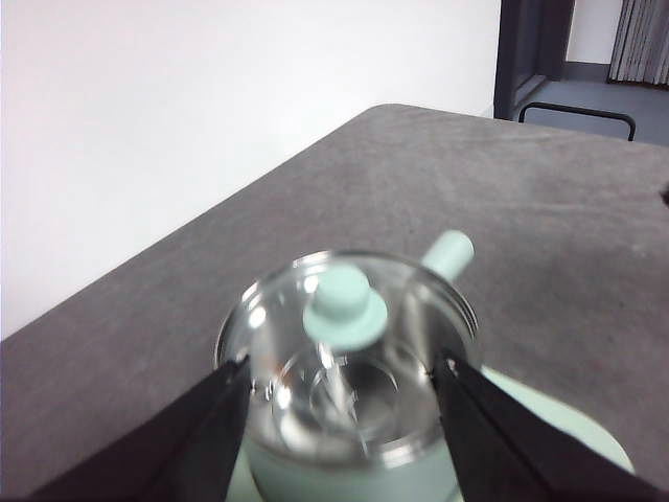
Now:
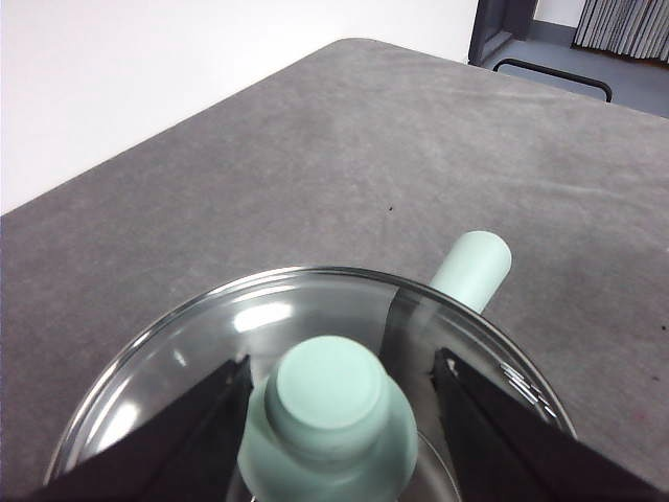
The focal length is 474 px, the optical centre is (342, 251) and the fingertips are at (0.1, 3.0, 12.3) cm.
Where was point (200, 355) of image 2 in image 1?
[289, 297]
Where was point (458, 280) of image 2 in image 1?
[435, 260]
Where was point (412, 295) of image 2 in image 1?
[400, 265]
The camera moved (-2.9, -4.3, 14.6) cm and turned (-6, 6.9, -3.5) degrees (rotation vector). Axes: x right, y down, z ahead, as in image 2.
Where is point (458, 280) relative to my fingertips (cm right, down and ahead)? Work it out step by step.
Same point in image 1: (435, 260)
Lens distortion: small
With the camera's turn undone = (435, 260) rotated by (6, -6.9, 3.5) degrees = (378, 214)
Shift in x = 378 - 458 = -80 px
Pixels from centre = 378 - 342 = 36 px
Depth = (focal length * move right - pixels from centre * move ahead) / shift = (474 * (-2.9) - 36 * 14.6) / (-80) = (-1374.6 - 525.6) / (-80) = -1900.2 / (-80) = 23.8 cm
Right of the camera = (x - centre x) * depth / focal length = (458 - 342) * 23.8 / 474 = 5.8 cm
Down from the camera = (y - centre y) * depth / focal length = (280 - 251) * 23.8 / 474 = 1.5 cm
From the fingertips = (right, down, depth) - fingertips = (5.8, 1.5, 23.8) - (0.1, 3.0, 12.3) = (5.7, -1.5, 11.5) cm
If I closed now, would that point be between the fingertips? no
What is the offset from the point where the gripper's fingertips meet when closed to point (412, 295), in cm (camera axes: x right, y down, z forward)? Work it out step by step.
Same point in image 1: (400, 265)
Lens distortion: small
With the camera's turn undone = (400, 265) rotated by (6, -6.9, 3.5) degrees = (343, 217)
Shift in y = 217 - 295 = -78 px
Pixels from centre = 217 - 251 = -34 px
Depth = (focal length * move down - pixels from centre * move ahead) / shift = (474 * (-4.3) - (-34) * 14.6) / (-78) = (-2038.2 - (-496.4)) / (-78) = -1541.8 / (-78) = 19.8 cm
Right of the camera = (x - centre x) * depth / focal length = (412 - 342) * 19.8 / 474 = 2.9 cm
Down from the camera = (y - centre y) * depth / focal length = (295 - 251) * 19.8 / 474 = 1.8 cm
From the fingertips = (right, down, depth) - fingertips = (2.9, 1.8, 19.8) - (0.1, 3.0, 12.3) = (2.8, -1.2, 7.5) cm
If I closed now, would that point be between the fingertips? no
